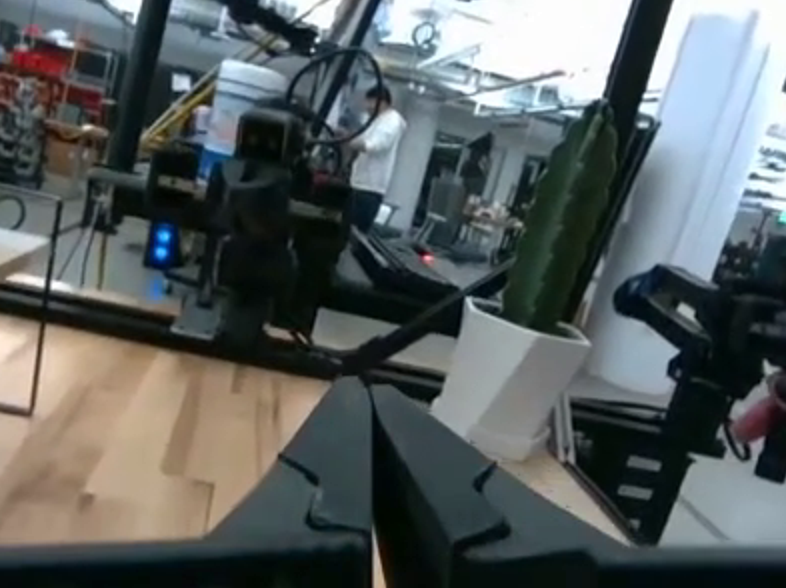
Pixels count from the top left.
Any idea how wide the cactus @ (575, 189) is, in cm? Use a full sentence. From the image, the width of the cactus @ (575, 189) is estimated at 7.3 centimetres.
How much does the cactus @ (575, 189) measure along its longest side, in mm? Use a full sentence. In real life, the cactus @ (575, 189) is about 256 millimetres long.
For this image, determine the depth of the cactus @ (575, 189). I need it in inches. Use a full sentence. The cactus @ (575, 189) appears at a camera distance of 26.6 inches.
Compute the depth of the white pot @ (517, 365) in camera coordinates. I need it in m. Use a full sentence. The camera sees the white pot @ (517, 365) at a depth of 0.737 metres.
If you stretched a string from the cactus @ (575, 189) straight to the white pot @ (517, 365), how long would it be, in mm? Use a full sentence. Taking depth into account, the cactus @ (575, 189) and the white pot @ (517, 365) are 204 millimetres apart.
